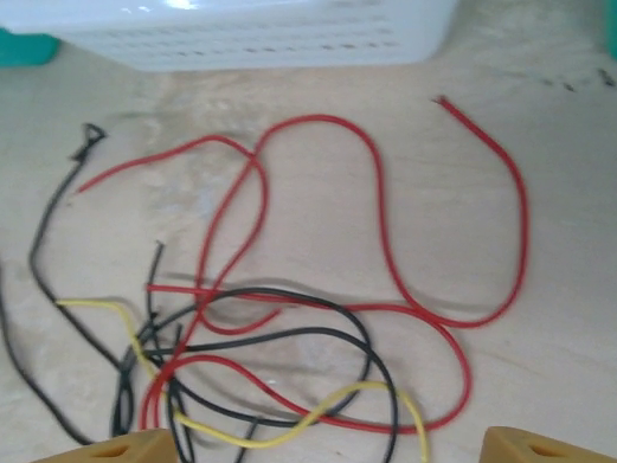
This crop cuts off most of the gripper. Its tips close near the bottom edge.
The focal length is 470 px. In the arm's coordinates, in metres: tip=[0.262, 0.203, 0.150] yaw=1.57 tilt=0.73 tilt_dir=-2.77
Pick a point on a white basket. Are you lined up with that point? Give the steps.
White basket: at (335, 36)
Spot straight below the gripper: (415, 408)
Gap right in the picture ≈ -0.023 m
Gap up in the picture ≈ 0.165 m
Picture right, in the arm's axes = (cos(yaw), sin(yaw)) = (cos(1.57), sin(1.57)) = (0.001, 1.000)
Picture up, in the arm's axes = (-sin(yaw), cos(yaw)) = (-1.000, 0.001)
Move = gap right × picture right + gap up × picture up = -0.023 × (0.001, 1.000) + 0.165 × (-1.000, 0.001) = (-0.165, -0.023) m
New position = tip + move = (0.262, 0.203) + (-0.165, -0.023) = (0.097, 0.180) m
Length of the move = √((-0.165)² + (-0.023)²) = 0.167 m
Lined up (within 0.02 m)? 0.167 ≥ 0.02, so no
